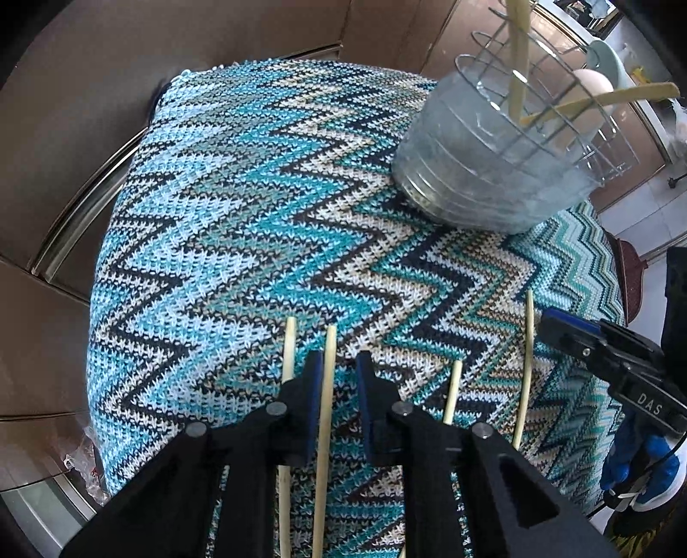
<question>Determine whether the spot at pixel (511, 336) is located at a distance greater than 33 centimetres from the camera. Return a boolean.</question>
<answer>False</answer>
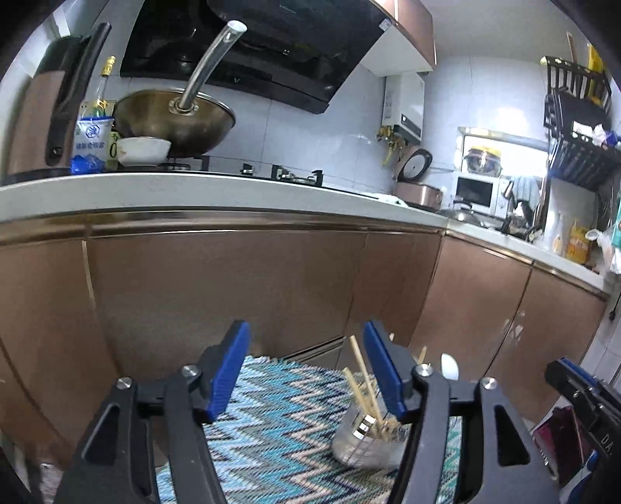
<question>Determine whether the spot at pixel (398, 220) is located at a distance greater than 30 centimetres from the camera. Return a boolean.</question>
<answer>True</answer>
